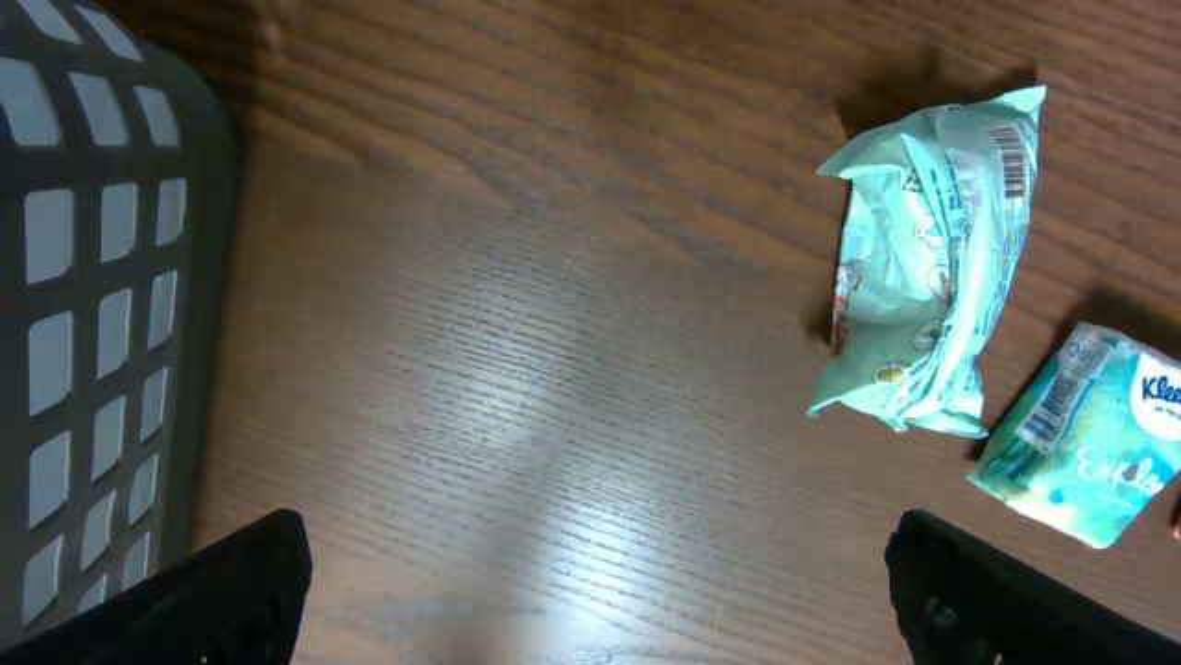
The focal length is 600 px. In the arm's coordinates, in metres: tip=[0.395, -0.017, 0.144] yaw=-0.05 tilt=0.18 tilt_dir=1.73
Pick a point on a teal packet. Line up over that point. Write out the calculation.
Teal packet: at (942, 169)
Going straight down, the gripper lands at: (607, 313)
Gap right in the picture ~ 0.103 m
Gap up in the picture ~ 0.058 m
Picture right, in the arm's axes = (cos(yaw), sin(yaw)) = (cos(-0.05), sin(-0.05)) = (0.999, -0.050)
Picture up, in the arm's axes = (-sin(yaw), cos(yaw)) = (0.050, 0.999)
Move = gap right * picture right + gap up * picture up = 0.103 * (0.999, -0.050) + 0.058 * (0.050, 0.999) = (0.106, 0.053) m
New position = tip + move = (0.395, -0.017) + (0.106, 0.053) = (0.501, 0.036) m
Distance to move = sqrt(0.106**2 + 0.053**2) = 0.119 m
Already lined up (within 0.02 m)? 0.119 >= 0.02, so no
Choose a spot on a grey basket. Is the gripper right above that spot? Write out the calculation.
Grey basket: at (117, 146)
Going straight down, the gripper lands at: (607, 313)
Gap right in the picture ~ -0.131 m
Gap up in the picture ~ 0.062 m
Picture right, in the arm's axes = (cos(yaw), sin(yaw)) = (cos(-0.05), sin(-0.05)) = (0.999, -0.050)
Picture up, in the arm's axes = (-sin(yaw), cos(yaw)) = (0.050, 0.999)
Move = gap right * picture right + gap up * picture up = -0.131 * (0.999, -0.050) + 0.062 * (0.050, 0.999) = (-0.128, 0.068) m
New position = tip + move = (0.395, -0.017) + (-0.128, 0.068) = (0.267, 0.051) m
Distance to move = sqrt((-0.128)**2 + 0.068**2) = 0.145 m
Lined up (within 0.02 m)? 0.145 >= 0.02, so no
